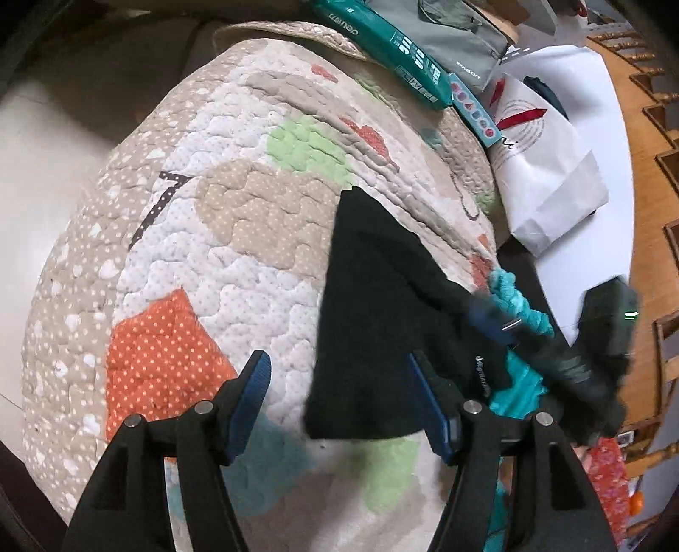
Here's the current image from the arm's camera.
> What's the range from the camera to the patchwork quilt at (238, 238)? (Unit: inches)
6.2
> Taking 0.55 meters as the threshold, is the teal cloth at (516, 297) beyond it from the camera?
No
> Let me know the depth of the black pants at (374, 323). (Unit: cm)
21.0
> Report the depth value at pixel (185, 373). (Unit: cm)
11.9
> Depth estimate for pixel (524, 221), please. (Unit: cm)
50.6
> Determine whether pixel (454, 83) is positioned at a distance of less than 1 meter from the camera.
Yes
